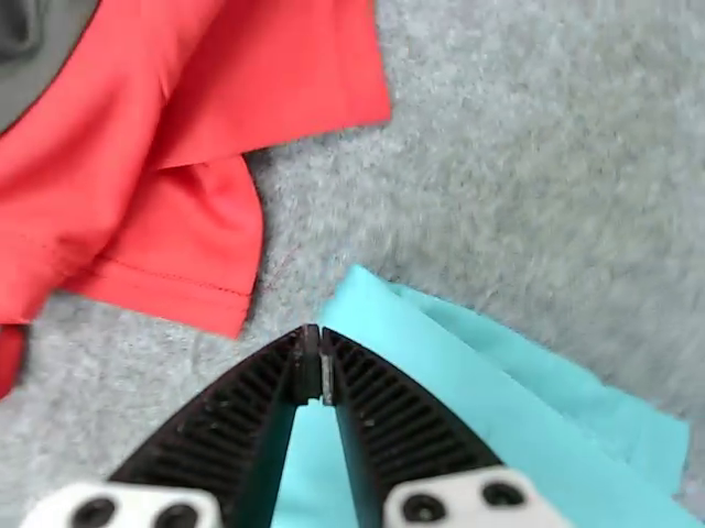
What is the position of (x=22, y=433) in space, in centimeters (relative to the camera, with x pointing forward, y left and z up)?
(20.2, 12.8, -7.1)

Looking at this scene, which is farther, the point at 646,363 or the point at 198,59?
the point at 646,363

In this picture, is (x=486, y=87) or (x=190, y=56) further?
(x=486, y=87)

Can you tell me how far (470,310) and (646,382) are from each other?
8.4cm

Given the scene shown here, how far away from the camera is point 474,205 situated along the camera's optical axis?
186 mm

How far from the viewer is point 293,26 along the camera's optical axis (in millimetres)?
162

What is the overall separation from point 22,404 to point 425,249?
17.0cm

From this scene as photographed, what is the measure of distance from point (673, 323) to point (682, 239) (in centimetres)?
3.5

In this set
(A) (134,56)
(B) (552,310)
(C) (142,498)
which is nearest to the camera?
(C) (142,498)

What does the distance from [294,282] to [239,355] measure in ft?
0.124

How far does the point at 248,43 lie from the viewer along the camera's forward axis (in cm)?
15.7

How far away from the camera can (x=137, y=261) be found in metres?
0.177

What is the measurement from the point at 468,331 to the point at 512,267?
0.030 m

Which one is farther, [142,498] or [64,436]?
[64,436]

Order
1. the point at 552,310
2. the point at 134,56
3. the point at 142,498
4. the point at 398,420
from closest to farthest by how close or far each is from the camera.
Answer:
the point at 142,498 → the point at 398,420 → the point at 134,56 → the point at 552,310

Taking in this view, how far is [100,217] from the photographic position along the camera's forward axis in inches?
6.06

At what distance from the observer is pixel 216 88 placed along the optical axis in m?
0.155

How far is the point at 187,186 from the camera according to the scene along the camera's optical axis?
0.169 m

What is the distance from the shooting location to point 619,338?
20.3 cm

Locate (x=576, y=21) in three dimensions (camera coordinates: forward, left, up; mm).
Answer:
(171, -81, 81)

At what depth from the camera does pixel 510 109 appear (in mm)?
178

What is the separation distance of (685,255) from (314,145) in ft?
0.490

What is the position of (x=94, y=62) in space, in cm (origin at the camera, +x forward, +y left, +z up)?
(13.2, 6.4, 5.2)
